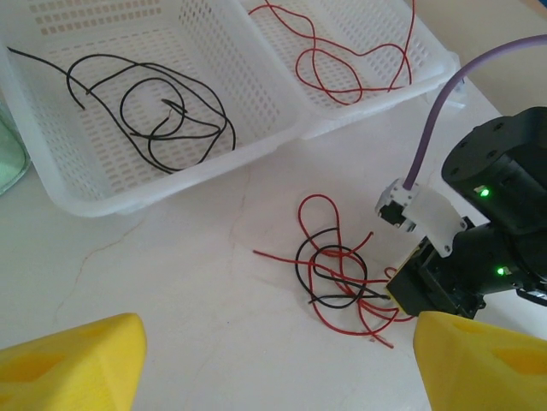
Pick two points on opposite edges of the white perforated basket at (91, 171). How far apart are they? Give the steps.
Actual size ≈ 27.1 cm
Opposite edges: (10, 108), (299, 108)
Size in the image = 299 − 10 = 289 px
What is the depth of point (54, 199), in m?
0.269
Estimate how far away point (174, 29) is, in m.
0.503
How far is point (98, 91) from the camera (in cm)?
43.0
